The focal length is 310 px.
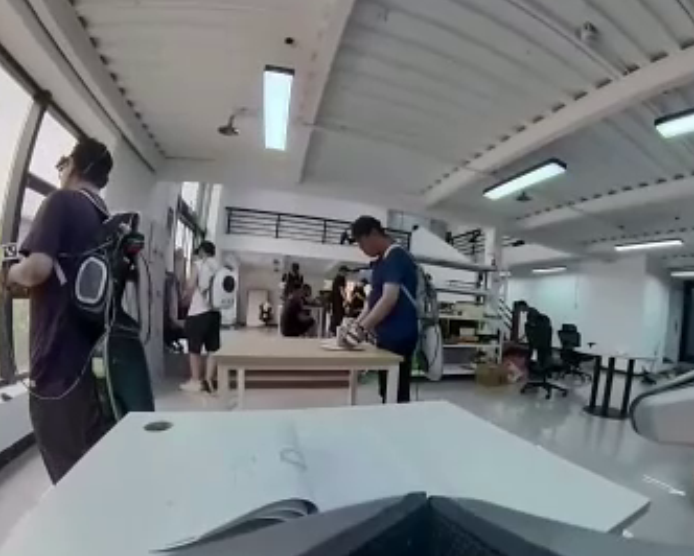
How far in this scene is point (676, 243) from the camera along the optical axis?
11.047ft

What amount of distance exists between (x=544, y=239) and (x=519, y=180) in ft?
8.046

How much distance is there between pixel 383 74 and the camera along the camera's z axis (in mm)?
2485

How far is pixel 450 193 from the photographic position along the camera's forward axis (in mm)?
4357

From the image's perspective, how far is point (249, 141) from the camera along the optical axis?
3.908 meters

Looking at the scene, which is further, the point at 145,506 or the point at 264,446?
the point at 264,446

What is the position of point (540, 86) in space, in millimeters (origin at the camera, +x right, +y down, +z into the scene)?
(1441, -1636, 2148)

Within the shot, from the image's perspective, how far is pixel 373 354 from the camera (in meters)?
1.821

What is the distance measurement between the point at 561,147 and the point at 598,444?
3.097 m

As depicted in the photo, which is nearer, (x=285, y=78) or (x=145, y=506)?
(x=145, y=506)

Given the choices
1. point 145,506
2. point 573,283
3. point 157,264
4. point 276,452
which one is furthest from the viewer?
point 573,283

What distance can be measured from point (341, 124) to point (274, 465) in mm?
3508

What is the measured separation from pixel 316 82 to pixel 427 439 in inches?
105.46

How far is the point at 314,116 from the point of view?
2910 mm

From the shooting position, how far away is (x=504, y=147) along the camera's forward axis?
3.063 meters

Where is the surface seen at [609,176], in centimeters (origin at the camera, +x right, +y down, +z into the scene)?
(311.8, -144.2, 310.0)

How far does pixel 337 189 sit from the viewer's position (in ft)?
16.008

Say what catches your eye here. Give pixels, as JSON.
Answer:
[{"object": "book", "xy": [243, 523]}]
